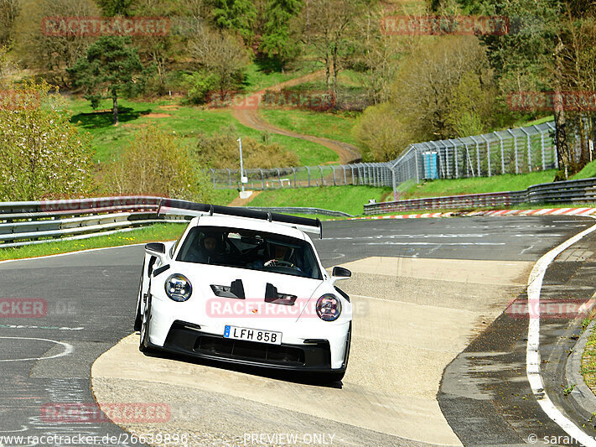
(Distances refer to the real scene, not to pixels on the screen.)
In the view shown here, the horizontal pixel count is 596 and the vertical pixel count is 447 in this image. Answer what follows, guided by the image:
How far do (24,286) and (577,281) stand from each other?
964 cm

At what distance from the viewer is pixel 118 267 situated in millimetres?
15645

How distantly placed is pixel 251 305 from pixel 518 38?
6098cm

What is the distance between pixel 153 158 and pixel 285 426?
34.0 metres

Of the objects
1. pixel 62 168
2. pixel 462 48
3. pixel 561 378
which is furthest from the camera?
pixel 462 48

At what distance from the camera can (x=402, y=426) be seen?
670 centimetres

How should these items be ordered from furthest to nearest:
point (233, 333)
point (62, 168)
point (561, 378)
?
point (62, 168)
point (561, 378)
point (233, 333)

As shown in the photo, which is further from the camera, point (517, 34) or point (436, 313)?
point (517, 34)

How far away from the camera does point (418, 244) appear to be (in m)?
21.6

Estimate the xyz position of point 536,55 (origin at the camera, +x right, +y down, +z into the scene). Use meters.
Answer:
(20.03, -14.05, 63.18)

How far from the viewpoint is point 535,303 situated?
12336 mm

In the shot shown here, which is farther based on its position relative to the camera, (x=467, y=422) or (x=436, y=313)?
(x=436, y=313)

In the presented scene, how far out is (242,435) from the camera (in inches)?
209

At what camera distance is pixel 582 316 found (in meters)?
11.0

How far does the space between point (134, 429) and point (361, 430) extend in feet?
6.41

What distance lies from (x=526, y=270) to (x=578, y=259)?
4.54 ft

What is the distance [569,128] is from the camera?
46.3 meters

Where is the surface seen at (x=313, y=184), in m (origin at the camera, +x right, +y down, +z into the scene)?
(1.64, -4.06, 77.46)

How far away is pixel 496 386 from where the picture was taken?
8.12m

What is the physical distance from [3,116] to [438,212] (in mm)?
24581

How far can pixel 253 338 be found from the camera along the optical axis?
6.82 meters

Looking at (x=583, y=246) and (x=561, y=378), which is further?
(x=583, y=246)

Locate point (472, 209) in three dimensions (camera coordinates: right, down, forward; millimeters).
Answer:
(9565, -781, 41303)
